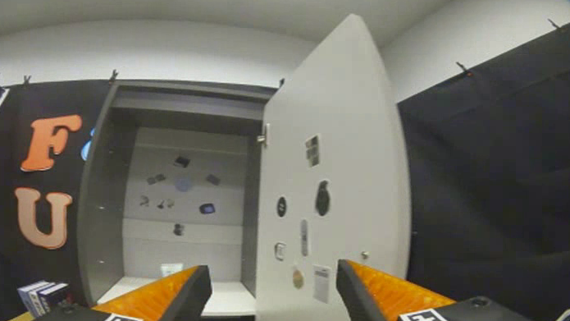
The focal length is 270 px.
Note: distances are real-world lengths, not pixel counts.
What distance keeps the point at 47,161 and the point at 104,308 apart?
3.917 feet

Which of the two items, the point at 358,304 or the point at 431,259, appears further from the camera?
the point at 431,259

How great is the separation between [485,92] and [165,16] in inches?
98.58

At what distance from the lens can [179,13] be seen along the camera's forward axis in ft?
6.392

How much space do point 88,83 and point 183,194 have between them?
3.066 feet

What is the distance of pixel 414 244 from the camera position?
103.0cm

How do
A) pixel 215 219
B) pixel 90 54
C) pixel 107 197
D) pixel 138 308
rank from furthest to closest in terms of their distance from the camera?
1. pixel 90 54
2. pixel 215 219
3. pixel 107 197
4. pixel 138 308

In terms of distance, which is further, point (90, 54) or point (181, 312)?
point (90, 54)

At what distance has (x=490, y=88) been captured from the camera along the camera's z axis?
2.786 feet

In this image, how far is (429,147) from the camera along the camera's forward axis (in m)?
1.106

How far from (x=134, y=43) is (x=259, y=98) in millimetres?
1934

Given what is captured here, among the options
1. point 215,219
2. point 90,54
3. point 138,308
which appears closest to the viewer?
point 138,308

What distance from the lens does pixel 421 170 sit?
1118mm

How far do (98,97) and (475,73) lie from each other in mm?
1736

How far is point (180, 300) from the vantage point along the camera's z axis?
0.328ft

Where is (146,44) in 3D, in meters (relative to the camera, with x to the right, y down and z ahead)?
(-1.142, -1.141, 1.849)

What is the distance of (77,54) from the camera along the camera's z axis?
159.4 centimetres

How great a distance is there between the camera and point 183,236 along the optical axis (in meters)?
0.729

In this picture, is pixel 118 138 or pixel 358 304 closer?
pixel 358 304

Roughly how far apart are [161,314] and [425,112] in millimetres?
1355

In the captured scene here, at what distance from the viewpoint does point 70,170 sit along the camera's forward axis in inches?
33.13

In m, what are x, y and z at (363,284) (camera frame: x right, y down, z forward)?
(0.040, 0.070, 0.117)

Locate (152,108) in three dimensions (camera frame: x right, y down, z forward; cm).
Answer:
(-30.6, -14.2, 56.1)
